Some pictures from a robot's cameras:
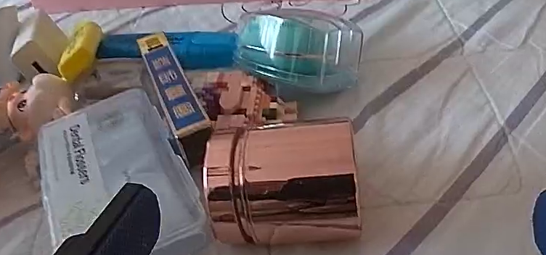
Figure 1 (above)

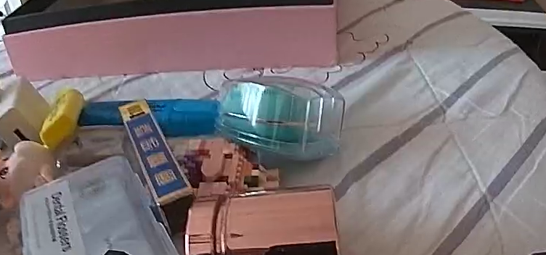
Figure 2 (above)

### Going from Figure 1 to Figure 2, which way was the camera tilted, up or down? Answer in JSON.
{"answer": "up"}

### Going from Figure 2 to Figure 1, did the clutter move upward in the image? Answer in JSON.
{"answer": "yes"}

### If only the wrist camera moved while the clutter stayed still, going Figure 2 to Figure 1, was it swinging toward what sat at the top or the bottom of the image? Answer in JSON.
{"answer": "the bottom"}

